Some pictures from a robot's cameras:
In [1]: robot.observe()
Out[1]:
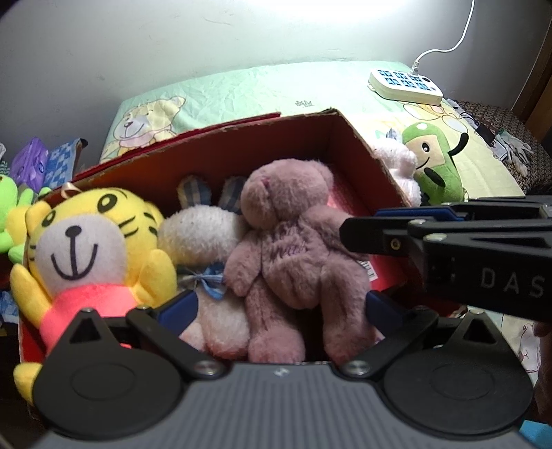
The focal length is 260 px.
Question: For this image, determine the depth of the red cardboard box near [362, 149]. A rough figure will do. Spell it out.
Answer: Eighteen centimetres.

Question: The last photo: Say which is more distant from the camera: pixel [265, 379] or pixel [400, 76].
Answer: Pixel [400, 76].

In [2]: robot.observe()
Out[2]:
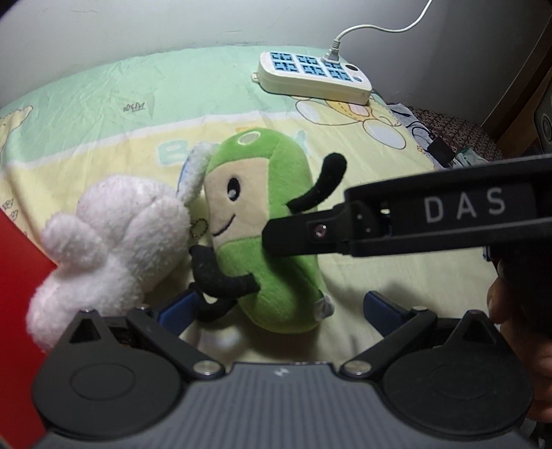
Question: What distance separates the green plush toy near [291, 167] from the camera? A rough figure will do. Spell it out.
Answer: Fourteen centimetres.

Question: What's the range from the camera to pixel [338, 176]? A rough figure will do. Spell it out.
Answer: Eleven centimetres.

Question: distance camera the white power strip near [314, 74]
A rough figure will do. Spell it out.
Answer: Thirty-one centimetres.

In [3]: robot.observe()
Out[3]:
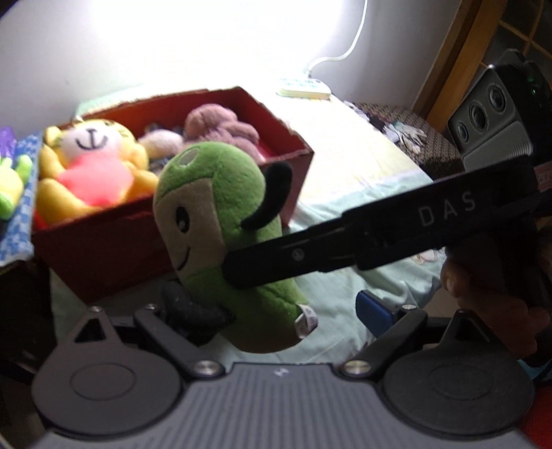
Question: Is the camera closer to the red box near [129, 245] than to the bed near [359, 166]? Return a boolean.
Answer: True

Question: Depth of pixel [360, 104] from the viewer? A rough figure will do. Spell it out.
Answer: One hundred eleven centimetres.

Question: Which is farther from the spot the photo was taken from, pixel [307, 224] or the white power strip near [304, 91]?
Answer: The white power strip near [304, 91].

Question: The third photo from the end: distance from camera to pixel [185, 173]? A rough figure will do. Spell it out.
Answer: Twenty-one centimetres.

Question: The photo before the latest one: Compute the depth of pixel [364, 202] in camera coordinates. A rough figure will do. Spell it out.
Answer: Six centimetres.

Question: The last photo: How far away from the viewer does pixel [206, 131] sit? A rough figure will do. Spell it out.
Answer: Twenty-nine centimetres.

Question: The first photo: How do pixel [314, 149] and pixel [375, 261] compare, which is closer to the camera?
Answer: Pixel [375, 261].

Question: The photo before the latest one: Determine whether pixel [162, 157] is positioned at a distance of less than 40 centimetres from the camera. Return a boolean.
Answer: True

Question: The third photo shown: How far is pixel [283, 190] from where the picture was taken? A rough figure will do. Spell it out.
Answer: Ten centimetres.

